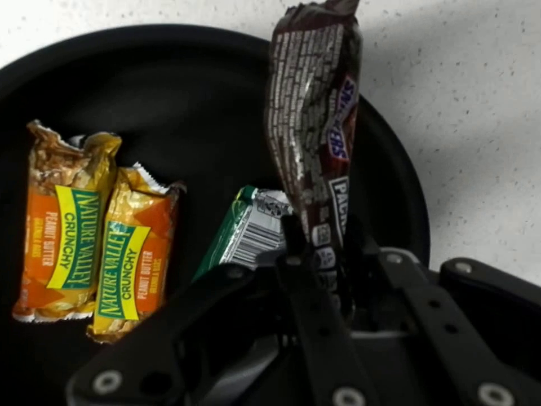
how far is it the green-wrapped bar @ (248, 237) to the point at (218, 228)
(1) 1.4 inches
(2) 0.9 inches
1

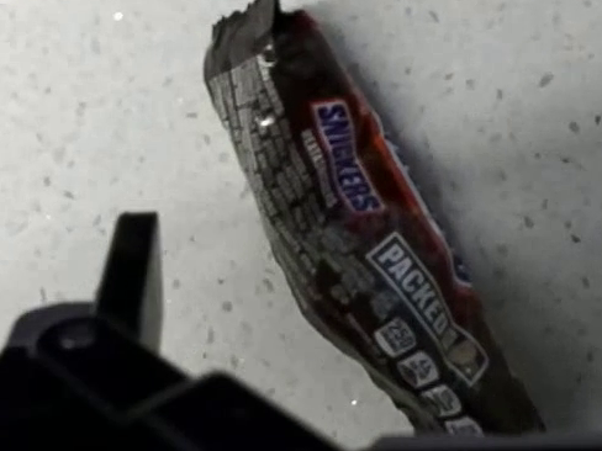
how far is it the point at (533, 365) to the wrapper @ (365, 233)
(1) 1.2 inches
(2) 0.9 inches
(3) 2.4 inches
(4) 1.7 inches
3

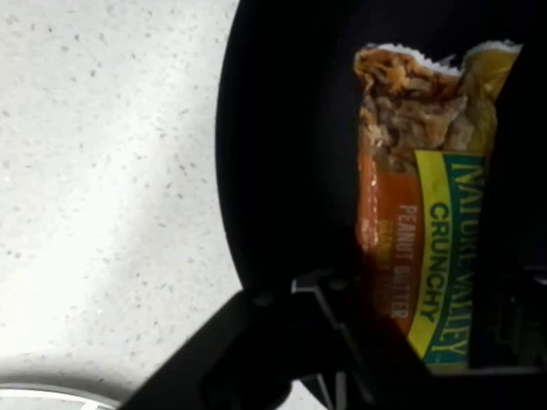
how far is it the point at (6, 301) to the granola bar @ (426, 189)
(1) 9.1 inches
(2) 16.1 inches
1

